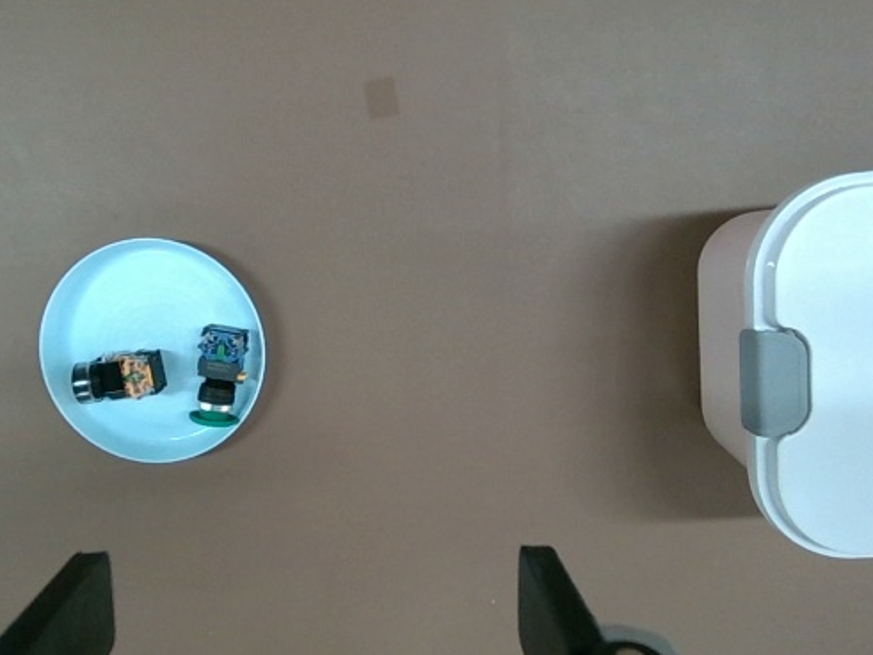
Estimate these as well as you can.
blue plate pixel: (144, 285)
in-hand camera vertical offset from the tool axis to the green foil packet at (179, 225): No green foil packet visible.
